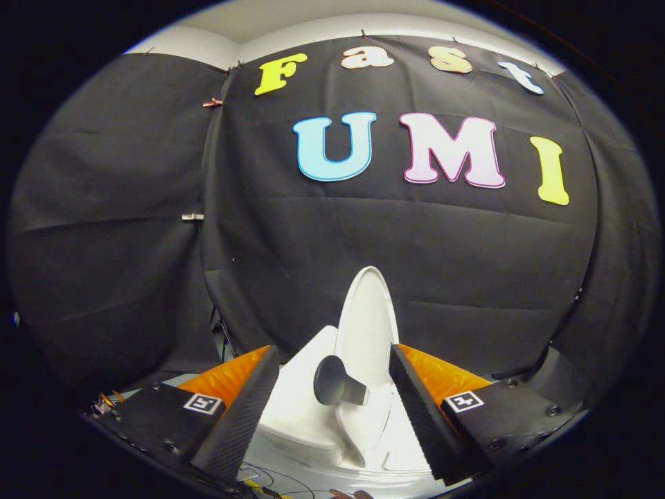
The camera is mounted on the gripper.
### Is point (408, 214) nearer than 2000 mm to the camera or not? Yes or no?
Yes

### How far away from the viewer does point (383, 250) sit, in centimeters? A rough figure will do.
Around 77 cm

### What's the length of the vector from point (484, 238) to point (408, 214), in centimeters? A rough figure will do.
Around 28 cm

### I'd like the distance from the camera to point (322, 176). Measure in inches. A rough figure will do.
Around 32 in

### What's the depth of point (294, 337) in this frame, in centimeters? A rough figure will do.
Around 102 cm

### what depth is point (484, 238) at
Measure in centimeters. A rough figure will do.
Around 63 cm

